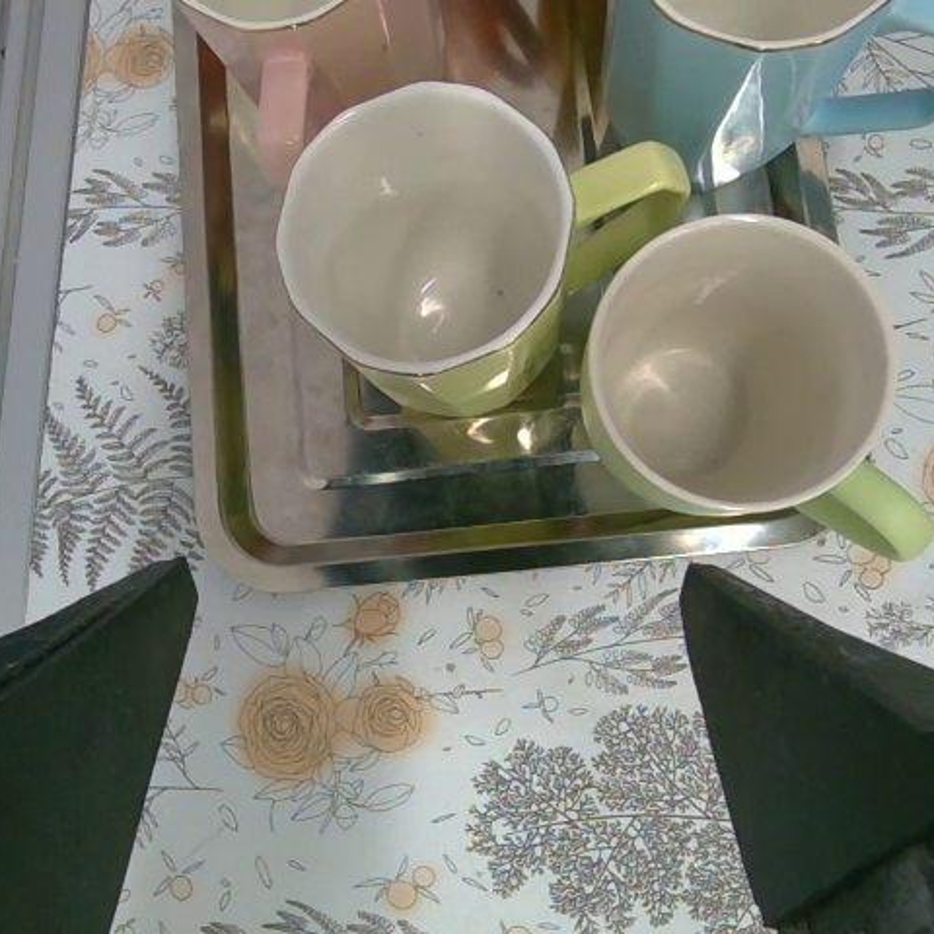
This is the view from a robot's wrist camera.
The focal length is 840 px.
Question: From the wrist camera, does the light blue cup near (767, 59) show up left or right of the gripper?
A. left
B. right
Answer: B

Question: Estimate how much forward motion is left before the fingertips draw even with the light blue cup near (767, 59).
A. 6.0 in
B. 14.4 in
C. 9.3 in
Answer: A

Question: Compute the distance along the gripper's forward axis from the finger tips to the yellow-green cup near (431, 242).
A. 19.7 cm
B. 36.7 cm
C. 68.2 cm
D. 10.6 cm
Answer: A

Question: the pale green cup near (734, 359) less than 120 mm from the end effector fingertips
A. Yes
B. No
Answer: B

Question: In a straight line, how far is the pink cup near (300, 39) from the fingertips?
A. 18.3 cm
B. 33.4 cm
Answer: A

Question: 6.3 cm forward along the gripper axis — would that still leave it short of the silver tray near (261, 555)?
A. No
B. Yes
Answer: B

